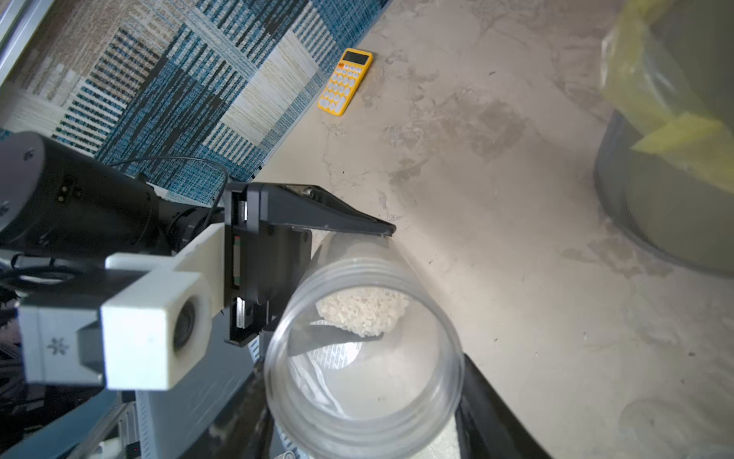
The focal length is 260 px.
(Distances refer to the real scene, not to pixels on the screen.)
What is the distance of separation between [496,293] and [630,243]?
5.90 inches

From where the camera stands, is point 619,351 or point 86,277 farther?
point 619,351

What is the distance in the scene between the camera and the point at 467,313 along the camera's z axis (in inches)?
13.73

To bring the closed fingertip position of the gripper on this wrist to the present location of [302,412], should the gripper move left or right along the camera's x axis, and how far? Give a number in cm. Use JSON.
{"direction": "left", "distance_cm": 2.1}

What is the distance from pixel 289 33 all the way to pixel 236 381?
27.46 inches

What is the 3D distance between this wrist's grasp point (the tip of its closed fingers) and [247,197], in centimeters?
10.9

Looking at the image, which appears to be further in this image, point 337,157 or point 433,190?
point 337,157

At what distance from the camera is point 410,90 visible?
0.493 m

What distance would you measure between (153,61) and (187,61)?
56 millimetres

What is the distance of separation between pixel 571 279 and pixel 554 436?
0.161 m

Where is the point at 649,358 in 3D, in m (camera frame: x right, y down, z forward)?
(0.291, 0.124, 0.261)

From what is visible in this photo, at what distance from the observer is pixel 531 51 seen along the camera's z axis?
15.75 inches

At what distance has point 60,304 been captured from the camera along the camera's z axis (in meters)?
0.082

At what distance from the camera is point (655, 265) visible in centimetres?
27.5

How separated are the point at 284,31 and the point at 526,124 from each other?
52.8 cm

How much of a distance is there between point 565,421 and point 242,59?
2.537 ft

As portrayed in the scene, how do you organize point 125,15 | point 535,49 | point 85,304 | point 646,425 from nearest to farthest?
1. point 85,304
2. point 646,425
3. point 535,49
4. point 125,15

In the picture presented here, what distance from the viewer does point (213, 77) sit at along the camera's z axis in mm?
552

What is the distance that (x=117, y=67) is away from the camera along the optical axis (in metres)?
0.462

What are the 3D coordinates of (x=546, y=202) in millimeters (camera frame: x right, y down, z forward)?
(242, -30, 339)

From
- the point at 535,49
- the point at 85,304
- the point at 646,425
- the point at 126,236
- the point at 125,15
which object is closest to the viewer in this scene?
the point at 85,304

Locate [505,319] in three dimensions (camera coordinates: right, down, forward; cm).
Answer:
(18.1, 10.9, 32.7)

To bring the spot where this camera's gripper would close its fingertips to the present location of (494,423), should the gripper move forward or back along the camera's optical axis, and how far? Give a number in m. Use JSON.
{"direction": "back", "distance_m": 0.030}

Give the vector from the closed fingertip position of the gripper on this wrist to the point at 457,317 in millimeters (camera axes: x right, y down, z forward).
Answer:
(129, 65, 259)

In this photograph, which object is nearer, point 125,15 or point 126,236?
point 126,236

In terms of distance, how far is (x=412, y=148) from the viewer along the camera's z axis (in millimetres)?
457

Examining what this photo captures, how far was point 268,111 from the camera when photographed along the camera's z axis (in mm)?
660
